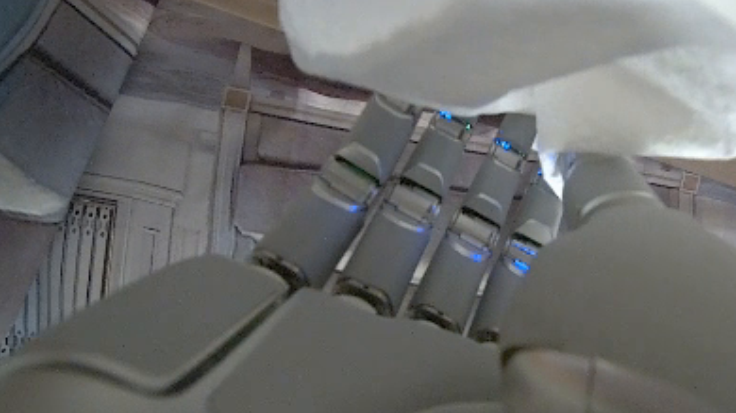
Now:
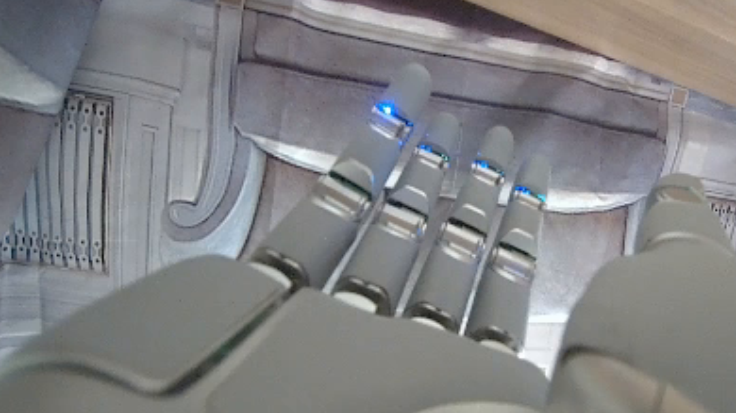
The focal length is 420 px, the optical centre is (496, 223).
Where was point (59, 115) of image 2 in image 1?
[63, 221]
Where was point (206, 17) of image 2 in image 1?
[211, 121]
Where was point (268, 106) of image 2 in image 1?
[269, 205]
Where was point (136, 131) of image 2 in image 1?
[138, 233]
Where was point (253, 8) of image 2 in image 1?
[258, 111]
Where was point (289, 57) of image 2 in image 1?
[292, 156]
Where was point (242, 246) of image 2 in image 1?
hidden
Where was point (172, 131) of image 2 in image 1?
[173, 232]
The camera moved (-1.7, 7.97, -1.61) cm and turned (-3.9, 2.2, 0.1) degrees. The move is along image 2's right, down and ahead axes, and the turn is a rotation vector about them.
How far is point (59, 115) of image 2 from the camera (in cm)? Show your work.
In image 1: (63, 221)
Lens distortion: small, but non-square pixels can throw off triangulation
Depth ≈ 47.9 cm
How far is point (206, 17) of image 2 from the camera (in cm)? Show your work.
In image 1: (211, 121)
Lens distortion: small, but non-square pixels can throw off triangulation
Depth ≈ 49.7 cm
